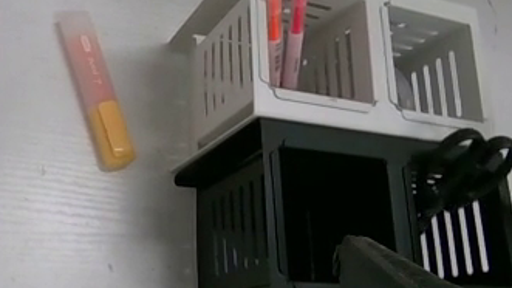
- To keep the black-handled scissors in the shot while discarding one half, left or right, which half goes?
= left
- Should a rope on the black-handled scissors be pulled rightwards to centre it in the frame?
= no
